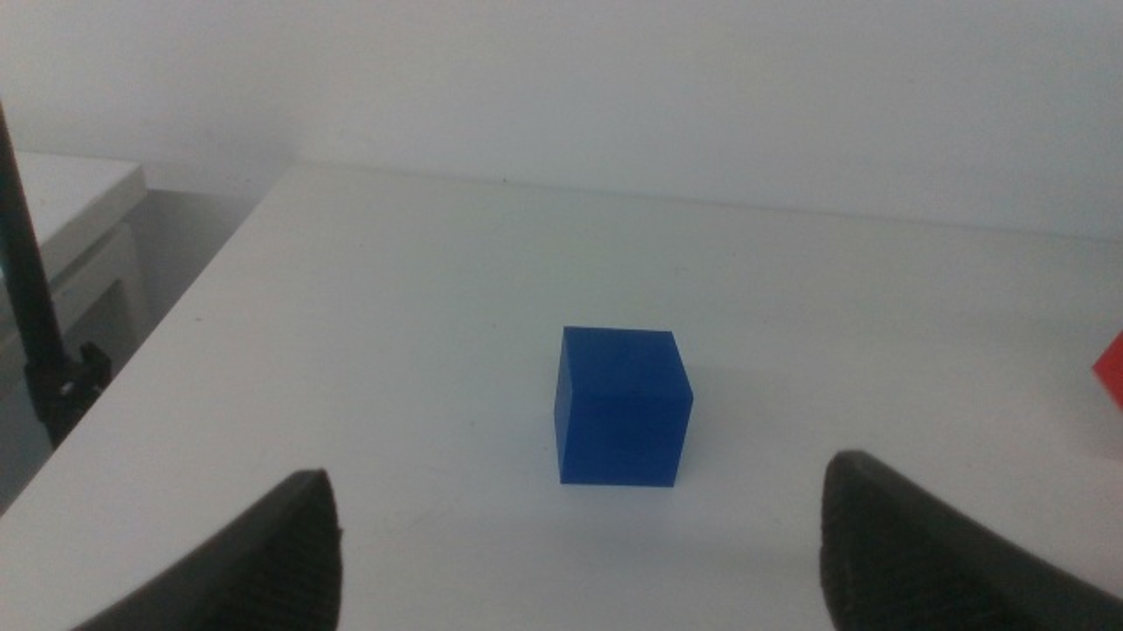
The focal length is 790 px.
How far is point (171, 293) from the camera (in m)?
0.699
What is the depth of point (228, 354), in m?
0.408
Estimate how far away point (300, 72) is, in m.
0.593
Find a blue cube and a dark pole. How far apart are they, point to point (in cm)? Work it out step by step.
Blue cube: pixel (622, 407), depth: about 31.8 cm
Dark pole: pixel (35, 300), depth: about 43.5 cm
Difference in the image plane: about 31.6 cm
Depth difference = 43.5 - 31.8 = 11.7 cm
Total distance = sqrt(difference in the image plane^2 + depth difference^2) = sqrt(31.6^2 + 11.7^2) = 33.7 cm
